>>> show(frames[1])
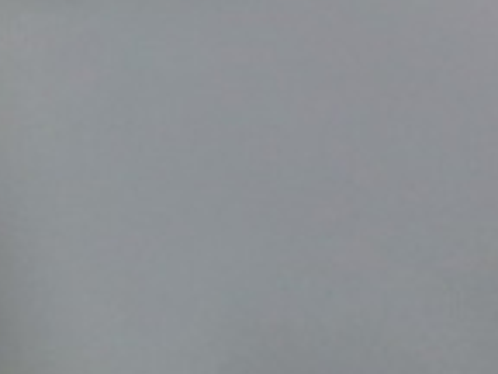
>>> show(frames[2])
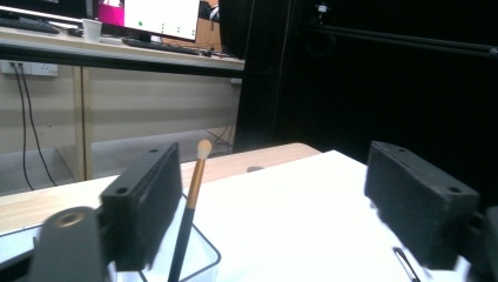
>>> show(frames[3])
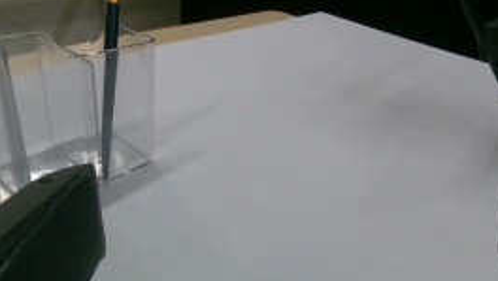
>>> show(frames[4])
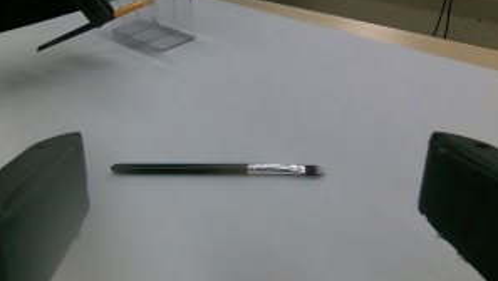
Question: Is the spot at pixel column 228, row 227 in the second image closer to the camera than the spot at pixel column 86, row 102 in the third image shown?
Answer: Nope

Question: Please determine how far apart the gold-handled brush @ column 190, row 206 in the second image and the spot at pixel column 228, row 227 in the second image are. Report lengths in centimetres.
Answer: 15

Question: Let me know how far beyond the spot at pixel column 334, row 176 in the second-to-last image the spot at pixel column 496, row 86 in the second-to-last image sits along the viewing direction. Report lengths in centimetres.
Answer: 21

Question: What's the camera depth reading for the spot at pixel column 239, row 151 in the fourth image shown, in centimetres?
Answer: 28

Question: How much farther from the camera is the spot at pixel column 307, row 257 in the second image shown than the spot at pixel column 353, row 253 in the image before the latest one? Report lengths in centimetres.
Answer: 6

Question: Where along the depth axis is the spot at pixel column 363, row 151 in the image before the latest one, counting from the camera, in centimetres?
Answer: 33

